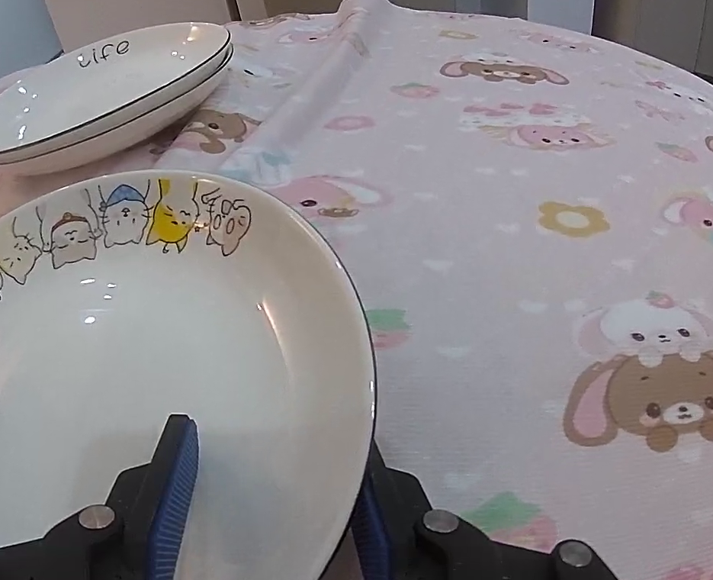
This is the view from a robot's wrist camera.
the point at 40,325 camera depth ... 16 cm
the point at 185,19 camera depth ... 145 cm
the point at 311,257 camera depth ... 13 cm
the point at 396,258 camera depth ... 18 cm
